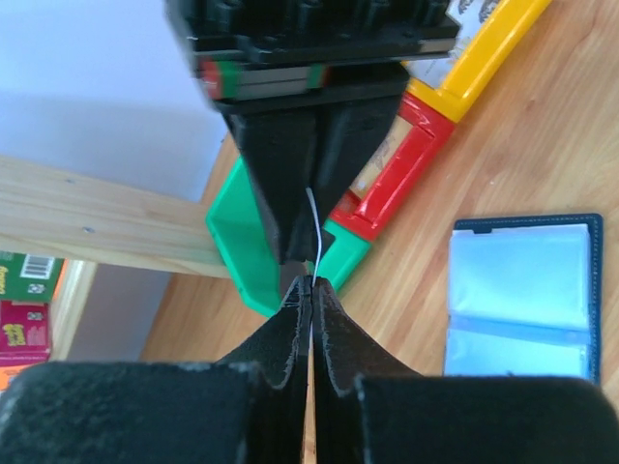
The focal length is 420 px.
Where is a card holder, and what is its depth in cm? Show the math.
Pixel: (526, 260)
Edge pixels: (447, 291), (600, 298)
Span in the image = √((600 − 447)² + (298 − 291)²) = 153 px
True span ≈ 10.0 cm
Depth = focal length × true span ÷ span in the image = 420 × 10.0 ÷ 153 = 27.5 cm
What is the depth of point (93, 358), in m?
0.72
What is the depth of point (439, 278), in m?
0.35
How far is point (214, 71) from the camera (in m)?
0.10
